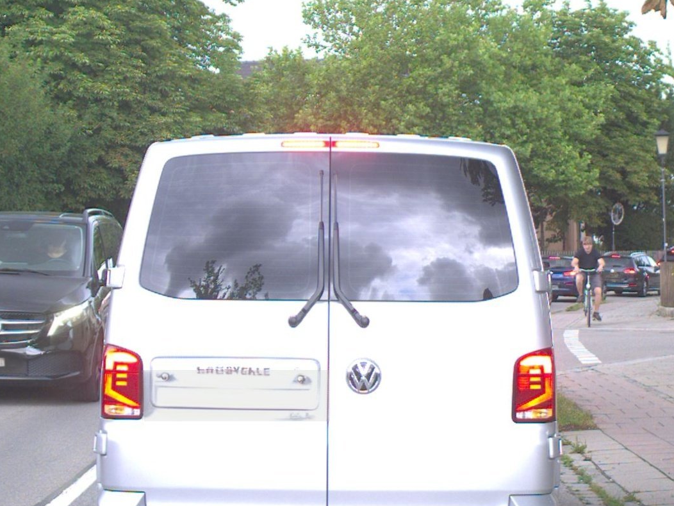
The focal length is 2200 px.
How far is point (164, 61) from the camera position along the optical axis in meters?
55.4

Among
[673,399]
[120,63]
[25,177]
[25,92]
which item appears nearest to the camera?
[673,399]

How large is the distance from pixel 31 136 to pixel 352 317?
38823 mm

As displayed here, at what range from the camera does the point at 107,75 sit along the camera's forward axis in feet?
179

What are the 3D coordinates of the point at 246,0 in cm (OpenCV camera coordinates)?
(-251, -693, 6076)

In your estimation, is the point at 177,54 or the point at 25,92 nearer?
the point at 25,92

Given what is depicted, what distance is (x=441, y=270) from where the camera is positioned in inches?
329

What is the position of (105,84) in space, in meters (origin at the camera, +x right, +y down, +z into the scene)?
(-5.68, -4.11, 53.92)

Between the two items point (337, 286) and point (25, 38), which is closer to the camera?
point (337, 286)

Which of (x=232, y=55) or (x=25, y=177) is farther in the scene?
(x=232, y=55)

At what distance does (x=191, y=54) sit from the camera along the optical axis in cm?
5599

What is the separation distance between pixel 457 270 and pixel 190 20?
1935 inches

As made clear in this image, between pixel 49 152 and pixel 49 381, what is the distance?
2992cm

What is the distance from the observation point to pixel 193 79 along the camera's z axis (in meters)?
56.5

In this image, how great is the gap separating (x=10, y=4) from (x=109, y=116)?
4.24 m

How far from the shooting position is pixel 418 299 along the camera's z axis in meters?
8.35

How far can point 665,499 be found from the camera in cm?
1341

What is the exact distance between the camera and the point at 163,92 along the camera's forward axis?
56.1 metres

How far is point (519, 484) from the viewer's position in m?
8.33

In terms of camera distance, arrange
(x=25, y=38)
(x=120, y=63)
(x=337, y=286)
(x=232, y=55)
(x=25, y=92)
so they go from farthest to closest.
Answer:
(x=232, y=55) → (x=120, y=63) → (x=25, y=38) → (x=25, y=92) → (x=337, y=286)

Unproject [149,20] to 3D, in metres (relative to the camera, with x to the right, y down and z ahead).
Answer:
(-4.78, -5.88, 56.02)

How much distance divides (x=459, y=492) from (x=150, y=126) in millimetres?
48003

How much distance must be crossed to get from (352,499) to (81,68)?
4667cm
